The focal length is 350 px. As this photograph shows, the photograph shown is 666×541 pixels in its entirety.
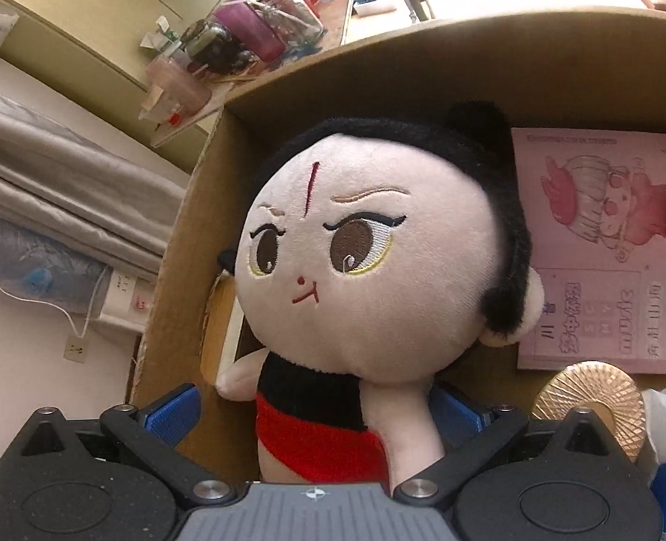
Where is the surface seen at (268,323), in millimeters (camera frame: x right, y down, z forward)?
(-26, 21, 144)

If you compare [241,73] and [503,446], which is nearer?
[503,446]

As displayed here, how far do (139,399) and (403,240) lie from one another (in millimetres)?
144

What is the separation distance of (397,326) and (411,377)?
2.4 cm

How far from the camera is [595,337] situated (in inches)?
5.56

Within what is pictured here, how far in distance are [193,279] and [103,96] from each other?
1.041 m

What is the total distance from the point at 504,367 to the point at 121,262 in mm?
986

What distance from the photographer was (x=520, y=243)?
117 mm

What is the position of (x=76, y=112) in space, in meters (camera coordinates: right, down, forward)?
(-0.778, -0.512, 0.816)

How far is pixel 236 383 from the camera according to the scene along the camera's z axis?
18.9 centimetres

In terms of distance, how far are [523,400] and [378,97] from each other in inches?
7.19

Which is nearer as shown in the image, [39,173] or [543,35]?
[543,35]

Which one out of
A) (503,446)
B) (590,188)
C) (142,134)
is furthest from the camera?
(142,134)

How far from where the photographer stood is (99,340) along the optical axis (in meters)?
1.045

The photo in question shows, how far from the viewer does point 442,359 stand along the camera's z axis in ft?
0.400

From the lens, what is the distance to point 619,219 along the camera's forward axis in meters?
0.140

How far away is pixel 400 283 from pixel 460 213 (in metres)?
0.032

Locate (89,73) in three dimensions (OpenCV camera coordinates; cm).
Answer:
(-68.4, -59.0, 73.7)

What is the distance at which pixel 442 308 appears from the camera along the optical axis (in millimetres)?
115

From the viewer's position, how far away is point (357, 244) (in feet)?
0.407

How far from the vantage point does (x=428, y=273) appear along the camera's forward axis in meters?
0.115

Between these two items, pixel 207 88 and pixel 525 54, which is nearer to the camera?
pixel 525 54

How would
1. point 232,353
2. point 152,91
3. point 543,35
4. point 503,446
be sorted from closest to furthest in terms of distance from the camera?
point 503,446
point 543,35
point 232,353
point 152,91
